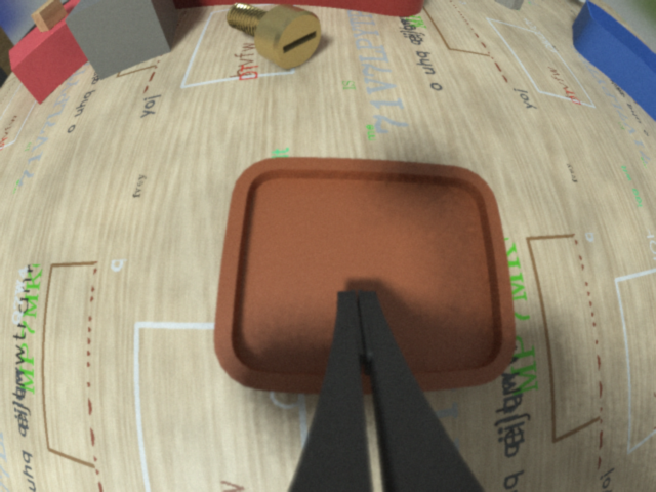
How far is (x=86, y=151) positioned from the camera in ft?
0.480

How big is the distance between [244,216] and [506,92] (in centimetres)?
18.6

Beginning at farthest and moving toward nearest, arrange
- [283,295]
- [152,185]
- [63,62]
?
1. [63,62]
2. [152,185]
3. [283,295]

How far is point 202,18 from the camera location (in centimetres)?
19.5

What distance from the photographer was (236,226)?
118mm

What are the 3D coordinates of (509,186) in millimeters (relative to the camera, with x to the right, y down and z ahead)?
(95, -31, 140)

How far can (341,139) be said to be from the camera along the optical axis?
0.146 meters

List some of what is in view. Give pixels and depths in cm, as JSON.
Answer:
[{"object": "tray", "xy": [365, 245], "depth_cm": 12.4}, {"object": "bolt", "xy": [278, 32], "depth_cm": 13.4}, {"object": "box", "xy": [48, 57], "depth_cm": 14.8}, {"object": "cube", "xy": [122, 32], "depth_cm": 14.5}]

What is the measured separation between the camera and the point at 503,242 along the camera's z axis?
117 millimetres

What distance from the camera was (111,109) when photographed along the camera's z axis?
15.8 centimetres

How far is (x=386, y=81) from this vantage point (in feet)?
0.535

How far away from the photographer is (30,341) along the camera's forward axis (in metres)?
0.105

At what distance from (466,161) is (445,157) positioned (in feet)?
0.040

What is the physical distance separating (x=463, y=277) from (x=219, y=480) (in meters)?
0.130

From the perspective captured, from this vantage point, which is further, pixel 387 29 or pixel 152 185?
pixel 387 29

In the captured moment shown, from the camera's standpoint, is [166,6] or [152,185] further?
[166,6]

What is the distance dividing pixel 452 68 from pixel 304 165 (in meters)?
0.134

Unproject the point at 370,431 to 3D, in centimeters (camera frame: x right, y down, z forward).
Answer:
(1.6, 7.0, 10.2)
